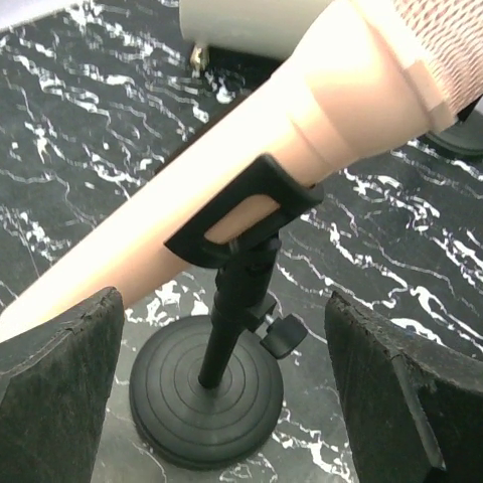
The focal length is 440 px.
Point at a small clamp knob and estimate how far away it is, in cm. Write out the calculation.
Position in the image: (286, 331)
Edge pixels: (269, 351), (299, 319)
Size in the image = sqrt((299 - 269)**2 + (351 - 319)**2) = 44 px
True size ~ 2.1 cm
Depth = focal length * true size / size in the image = 440 * 2.1 / 44 = 21.0 cm
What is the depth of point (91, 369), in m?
0.12
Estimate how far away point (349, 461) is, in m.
0.31
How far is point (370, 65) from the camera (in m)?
0.10
